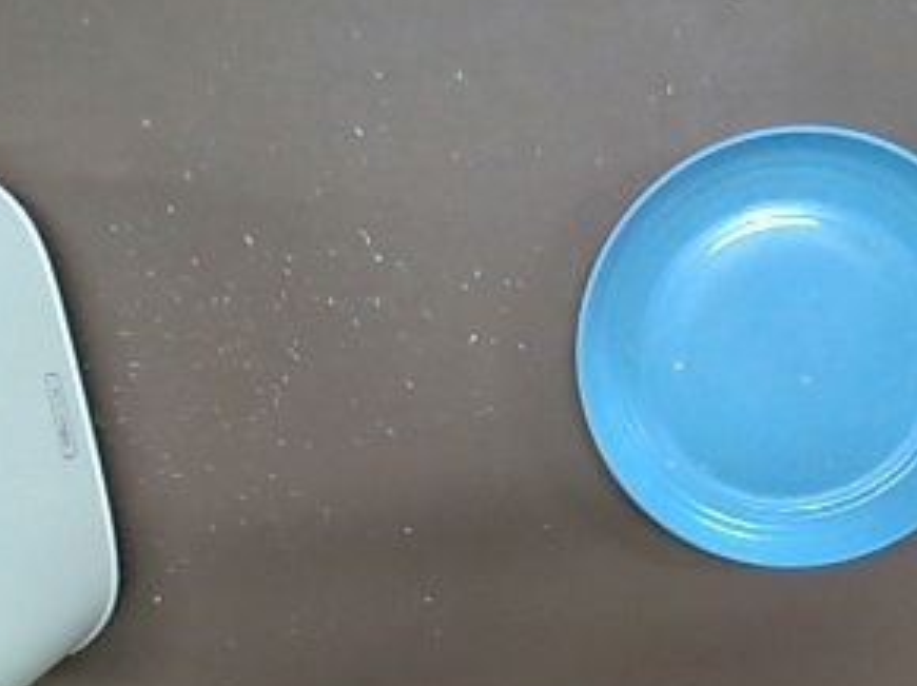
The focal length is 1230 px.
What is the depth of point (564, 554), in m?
0.59
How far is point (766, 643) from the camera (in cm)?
60.2
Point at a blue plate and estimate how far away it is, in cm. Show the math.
Pixel: (798, 330)
Edges: (796, 128), (796, 564)
Apparent size = 564 − 128 = 436 px
Physical size ≈ 19.6 cm
Distance from the camera = focal length × physical size ÷ apparent size = 1230 × 19.6 ÷ 436 = 55.3 cm
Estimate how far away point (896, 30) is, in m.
0.54
